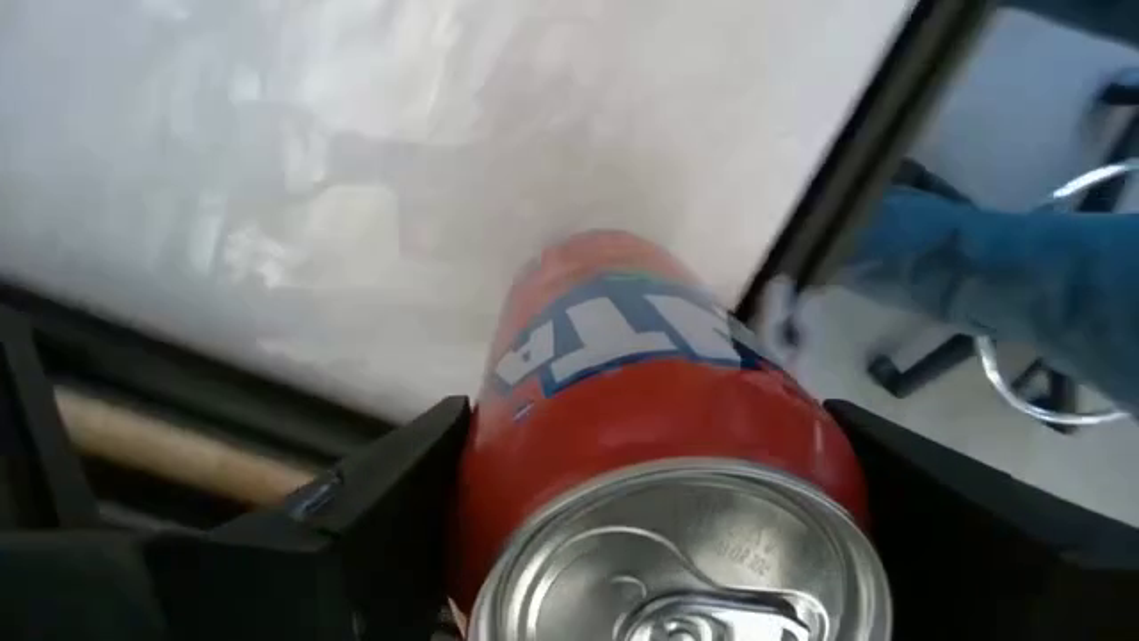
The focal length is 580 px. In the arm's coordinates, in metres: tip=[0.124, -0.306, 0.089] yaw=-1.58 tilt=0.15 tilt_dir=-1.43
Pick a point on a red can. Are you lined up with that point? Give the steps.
Red can: pixel (659, 447)
Spot straight below the gripper: (627, 426)
Gap right in the picture ~ -0.005 m (measured in the arm's xy plane; from this camera angle, the point appears right of the landing spot)
Gap up in the picture ~ 0.018 m (measured in the arm's xy plane; from this camera angle, the point appears below the landing spot)
Picture right, in the arm's axes = (cos(yaw), sin(yaw)) = (cos(-1.58), sin(-1.58)) = (-0.009, -1.000)
Picture up, in the arm's axes = (-sin(yaw), cos(yaw)) = (1.000, -0.009)
Move = gap right * picture right + gap up * picture up = -0.005 * (-0.009, -1.000) + 0.018 * (1.000, -0.009) = (0.018, 0.005) m
New position = tip + move = (0.124, -0.306) + (0.018, 0.005) = (0.142, -0.301) m
Length of the move = sqrt(0.018**2 + 0.005**2) = 0.019 m
Lined up (within 0.02 m)? 0.019 < 0.02, so yes
